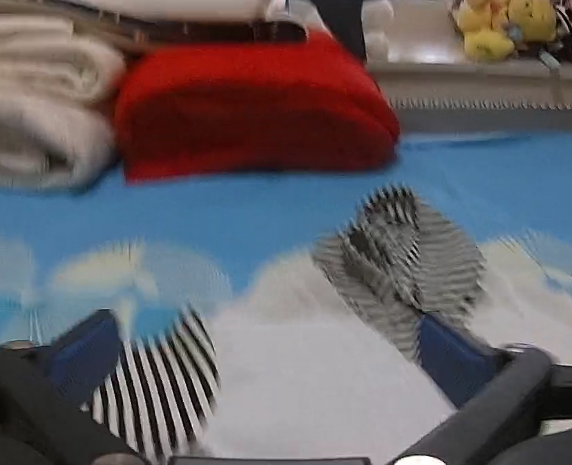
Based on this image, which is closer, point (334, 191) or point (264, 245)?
point (264, 245)

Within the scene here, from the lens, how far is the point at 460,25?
1.58 m

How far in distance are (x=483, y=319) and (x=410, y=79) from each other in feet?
3.43

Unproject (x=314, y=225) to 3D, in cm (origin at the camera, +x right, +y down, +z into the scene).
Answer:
(4.9, -1.2, 88.6)

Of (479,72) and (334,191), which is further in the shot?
(479,72)

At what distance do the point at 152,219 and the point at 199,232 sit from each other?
0.328 ft

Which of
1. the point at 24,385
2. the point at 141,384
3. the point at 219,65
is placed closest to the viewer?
the point at 24,385

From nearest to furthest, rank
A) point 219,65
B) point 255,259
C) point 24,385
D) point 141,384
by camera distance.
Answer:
point 24,385
point 141,384
point 255,259
point 219,65

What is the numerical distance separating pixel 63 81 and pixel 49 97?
1.88 inches

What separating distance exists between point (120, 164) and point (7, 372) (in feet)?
3.55

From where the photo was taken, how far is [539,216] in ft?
3.01

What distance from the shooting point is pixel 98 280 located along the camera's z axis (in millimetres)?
717

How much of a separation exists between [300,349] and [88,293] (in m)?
0.31

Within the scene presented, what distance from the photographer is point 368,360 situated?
1.940 feet

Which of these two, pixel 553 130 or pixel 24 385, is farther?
pixel 553 130

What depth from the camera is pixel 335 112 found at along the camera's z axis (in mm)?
1002

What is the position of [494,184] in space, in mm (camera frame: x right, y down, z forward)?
(450, -97, 1048)

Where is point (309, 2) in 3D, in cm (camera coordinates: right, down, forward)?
(5.6, -53.4, 112.1)

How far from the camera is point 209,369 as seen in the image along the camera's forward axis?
1.868 feet

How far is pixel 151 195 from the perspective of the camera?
97.2 centimetres

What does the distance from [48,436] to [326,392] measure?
1.665 ft

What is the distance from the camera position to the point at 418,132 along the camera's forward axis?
1.31 metres

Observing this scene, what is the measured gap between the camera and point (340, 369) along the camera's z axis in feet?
1.90
